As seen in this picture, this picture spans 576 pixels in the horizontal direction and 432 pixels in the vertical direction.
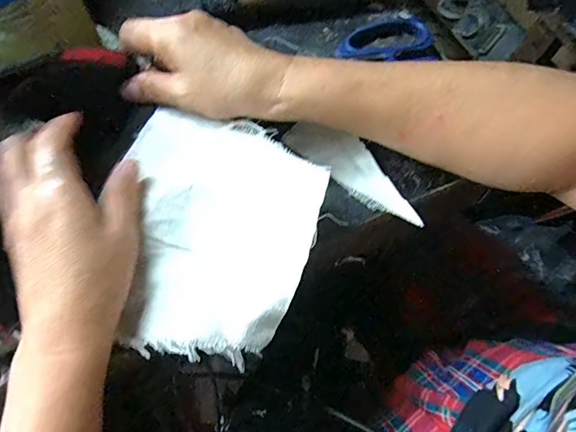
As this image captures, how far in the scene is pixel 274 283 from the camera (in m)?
0.269

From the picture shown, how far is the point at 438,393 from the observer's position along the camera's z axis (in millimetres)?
348

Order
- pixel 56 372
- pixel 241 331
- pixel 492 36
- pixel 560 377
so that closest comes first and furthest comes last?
pixel 56 372 → pixel 241 331 → pixel 560 377 → pixel 492 36

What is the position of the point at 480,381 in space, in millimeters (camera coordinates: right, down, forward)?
(151, 130, 346)

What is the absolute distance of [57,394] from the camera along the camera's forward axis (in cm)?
20.8

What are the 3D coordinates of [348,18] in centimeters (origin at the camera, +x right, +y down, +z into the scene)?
(5.3, -17.5, 38.3)

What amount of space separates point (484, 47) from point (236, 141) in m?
0.817

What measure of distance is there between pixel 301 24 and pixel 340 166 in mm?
147

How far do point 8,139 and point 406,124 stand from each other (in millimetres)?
245

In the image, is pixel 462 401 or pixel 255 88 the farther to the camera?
pixel 462 401

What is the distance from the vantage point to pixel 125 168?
0.905 ft

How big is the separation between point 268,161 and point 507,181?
0.161 m

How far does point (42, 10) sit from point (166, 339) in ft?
0.772

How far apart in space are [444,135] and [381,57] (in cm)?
10.8

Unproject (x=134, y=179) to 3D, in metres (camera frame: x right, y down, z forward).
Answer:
(-0.100, -0.024, 0.279)

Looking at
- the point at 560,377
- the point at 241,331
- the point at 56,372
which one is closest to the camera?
the point at 56,372

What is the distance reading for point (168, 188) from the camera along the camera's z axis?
290mm

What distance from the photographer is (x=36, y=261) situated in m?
0.232

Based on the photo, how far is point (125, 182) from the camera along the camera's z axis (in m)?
0.272

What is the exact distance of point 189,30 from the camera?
0.922ft

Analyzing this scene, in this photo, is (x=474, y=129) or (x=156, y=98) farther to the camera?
(x=156, y=98)

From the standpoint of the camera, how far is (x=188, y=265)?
27.3 centimetres
